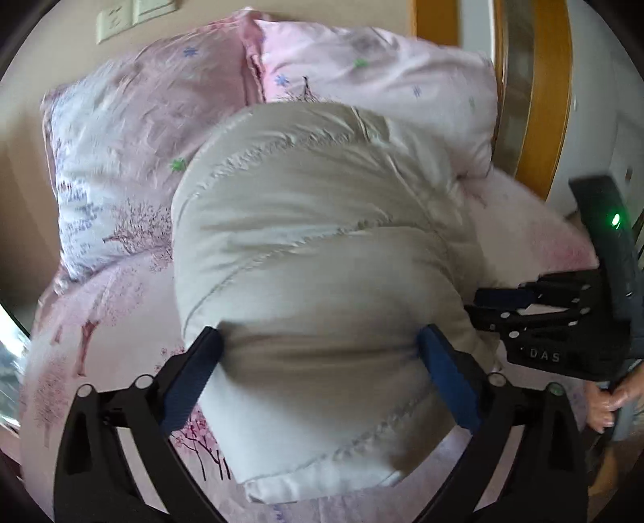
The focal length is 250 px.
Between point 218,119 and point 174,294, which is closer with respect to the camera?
point 174,294

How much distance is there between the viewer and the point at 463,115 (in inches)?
13.86

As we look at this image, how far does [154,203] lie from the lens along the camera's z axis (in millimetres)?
302

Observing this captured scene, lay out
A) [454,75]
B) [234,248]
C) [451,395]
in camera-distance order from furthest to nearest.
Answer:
[454,75] → [234,248] → [451,395]

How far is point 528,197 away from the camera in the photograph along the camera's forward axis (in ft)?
1.463

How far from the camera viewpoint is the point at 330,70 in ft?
1.009

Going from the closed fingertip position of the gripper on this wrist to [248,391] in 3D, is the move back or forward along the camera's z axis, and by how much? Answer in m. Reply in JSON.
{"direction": "back", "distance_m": 0.041}

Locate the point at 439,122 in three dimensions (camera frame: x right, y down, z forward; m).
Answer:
(0.214, -0.251, 0.355)

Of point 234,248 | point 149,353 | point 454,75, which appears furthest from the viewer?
point 454,75

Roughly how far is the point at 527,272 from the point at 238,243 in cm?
38.0

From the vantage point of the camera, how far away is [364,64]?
0.302 metres

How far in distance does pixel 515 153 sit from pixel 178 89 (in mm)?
1699

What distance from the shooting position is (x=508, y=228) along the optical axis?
0.353m

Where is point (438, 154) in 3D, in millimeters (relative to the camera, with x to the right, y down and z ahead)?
(113, -103, 202)

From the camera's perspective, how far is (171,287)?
0.954 feet

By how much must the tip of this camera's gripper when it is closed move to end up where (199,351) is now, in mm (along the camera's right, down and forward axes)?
(-48, 1, -45)

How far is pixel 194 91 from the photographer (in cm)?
28.0

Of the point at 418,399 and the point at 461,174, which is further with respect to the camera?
the point at 461,174

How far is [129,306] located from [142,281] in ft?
0.155

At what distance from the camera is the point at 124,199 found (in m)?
0.282

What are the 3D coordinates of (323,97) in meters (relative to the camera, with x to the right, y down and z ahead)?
(0.003, -0.266, 0.336)

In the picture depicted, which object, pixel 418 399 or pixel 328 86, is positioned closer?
pixel 418 399

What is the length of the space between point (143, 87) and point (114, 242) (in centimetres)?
25.5

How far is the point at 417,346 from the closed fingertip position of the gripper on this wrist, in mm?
53

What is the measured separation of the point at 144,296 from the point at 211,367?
0.271m

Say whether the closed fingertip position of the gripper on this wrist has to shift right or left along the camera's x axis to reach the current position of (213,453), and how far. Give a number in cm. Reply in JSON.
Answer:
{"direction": "left", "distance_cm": 9.0}

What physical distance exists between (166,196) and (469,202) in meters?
0.534
